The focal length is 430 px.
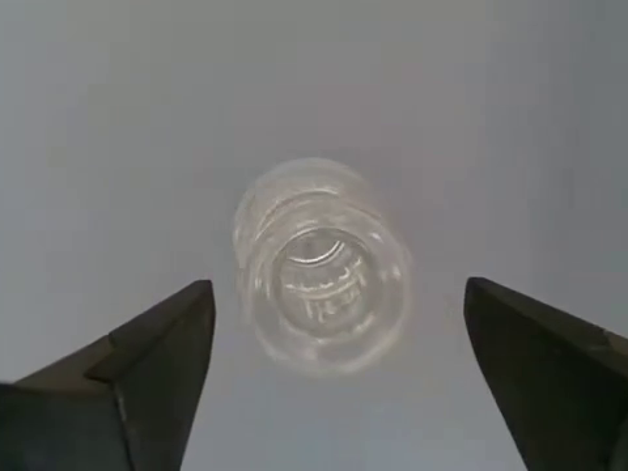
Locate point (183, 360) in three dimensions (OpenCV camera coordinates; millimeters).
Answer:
(-26, 25, 83)

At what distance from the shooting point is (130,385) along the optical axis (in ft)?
0.205

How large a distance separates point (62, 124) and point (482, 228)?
25.3cm

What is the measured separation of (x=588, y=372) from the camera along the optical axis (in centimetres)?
6.9

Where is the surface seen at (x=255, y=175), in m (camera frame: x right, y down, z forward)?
(-0.034, -0.035, 0.247)

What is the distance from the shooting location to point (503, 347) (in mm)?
90

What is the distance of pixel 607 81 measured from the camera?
249mm

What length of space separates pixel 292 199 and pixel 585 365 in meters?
0.193

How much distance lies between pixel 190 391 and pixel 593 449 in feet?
0.239

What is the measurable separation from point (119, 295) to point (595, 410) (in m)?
0.247

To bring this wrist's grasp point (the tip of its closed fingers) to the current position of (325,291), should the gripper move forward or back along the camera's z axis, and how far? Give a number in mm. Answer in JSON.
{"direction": "forward", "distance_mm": 150}

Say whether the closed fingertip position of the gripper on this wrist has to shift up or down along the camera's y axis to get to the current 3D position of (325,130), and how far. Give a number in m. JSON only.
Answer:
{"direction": "up", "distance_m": 0.078}

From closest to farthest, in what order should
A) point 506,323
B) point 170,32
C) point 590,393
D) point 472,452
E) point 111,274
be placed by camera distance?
point 590,393 < point 506,323 < point 170,32 < point 111,274 < point 472,452

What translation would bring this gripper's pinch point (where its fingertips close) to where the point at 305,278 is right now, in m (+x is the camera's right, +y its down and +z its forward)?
(-0.011, 0.008, 0.148)

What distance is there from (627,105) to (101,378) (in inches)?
11.91

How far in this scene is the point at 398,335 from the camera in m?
0.268

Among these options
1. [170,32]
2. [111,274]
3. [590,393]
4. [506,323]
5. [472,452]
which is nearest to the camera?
[590,393]

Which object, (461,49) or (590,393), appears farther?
(461,49)

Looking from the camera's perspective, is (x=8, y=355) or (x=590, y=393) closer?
(x=590, y=393)

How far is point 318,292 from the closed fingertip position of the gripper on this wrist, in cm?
15.1

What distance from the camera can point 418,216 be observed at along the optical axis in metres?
0.256

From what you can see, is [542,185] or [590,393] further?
[542,185]

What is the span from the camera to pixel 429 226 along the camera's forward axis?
25.8 centimetres

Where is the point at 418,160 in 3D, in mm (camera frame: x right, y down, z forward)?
(60, -44, 251)

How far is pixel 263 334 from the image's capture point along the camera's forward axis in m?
0.262

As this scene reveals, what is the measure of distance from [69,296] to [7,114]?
111 mm

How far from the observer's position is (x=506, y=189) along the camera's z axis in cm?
25.7
